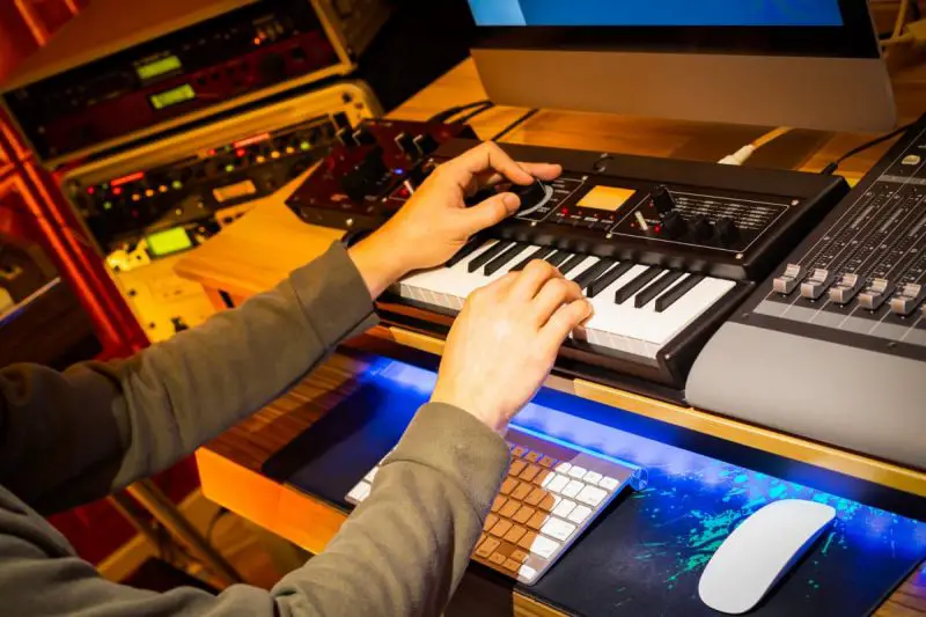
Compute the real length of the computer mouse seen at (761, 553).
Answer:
105 millimeters
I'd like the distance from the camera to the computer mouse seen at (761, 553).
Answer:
1003 millimeters
